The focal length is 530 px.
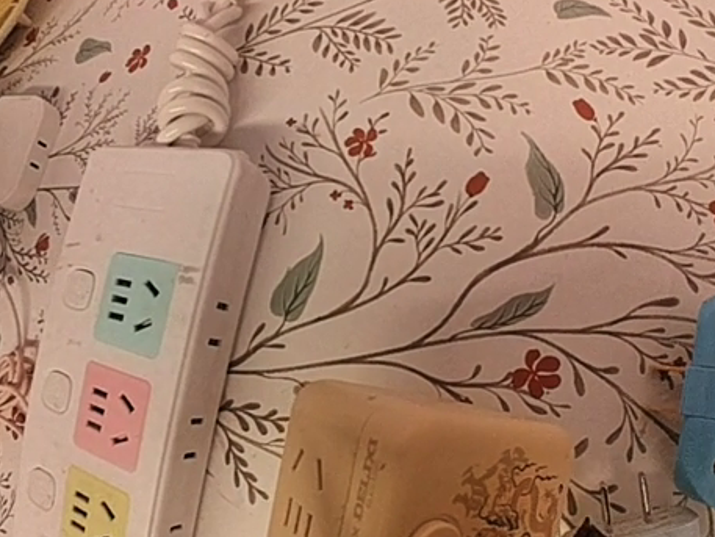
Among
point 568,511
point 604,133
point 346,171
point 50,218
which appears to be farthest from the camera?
point 50,218

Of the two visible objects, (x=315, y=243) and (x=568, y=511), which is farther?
(x=315, y=243)

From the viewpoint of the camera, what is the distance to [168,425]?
0.539 feet

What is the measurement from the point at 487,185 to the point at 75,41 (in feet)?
0.857

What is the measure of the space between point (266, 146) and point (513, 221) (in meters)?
0.103

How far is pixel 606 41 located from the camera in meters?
0.182

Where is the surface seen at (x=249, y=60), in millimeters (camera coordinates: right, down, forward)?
(-48, -95, 228)

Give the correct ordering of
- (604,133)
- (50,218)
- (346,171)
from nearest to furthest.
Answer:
(604,133) → (346,171) → (50,218)

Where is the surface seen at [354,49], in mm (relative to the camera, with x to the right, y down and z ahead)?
(-1, -92, 213)

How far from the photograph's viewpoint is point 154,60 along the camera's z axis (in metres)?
0.248

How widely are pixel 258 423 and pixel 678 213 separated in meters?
0.167

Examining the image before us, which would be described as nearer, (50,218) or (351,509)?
(351,509)

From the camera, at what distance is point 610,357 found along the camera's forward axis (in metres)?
0.158

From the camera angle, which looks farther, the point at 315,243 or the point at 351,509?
the point at 315,243

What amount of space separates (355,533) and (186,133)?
0.163 m

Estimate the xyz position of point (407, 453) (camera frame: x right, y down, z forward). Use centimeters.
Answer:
(1.0, 3.5, 9.7)

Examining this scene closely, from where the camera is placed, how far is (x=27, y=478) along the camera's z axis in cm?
17.9

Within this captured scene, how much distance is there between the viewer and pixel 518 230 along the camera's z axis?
0.578 ft

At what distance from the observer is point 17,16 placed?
265mm

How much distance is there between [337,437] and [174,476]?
0.084 meters

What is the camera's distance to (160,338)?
0.563ft

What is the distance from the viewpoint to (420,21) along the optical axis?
0.678 feet

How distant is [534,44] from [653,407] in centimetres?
14.0
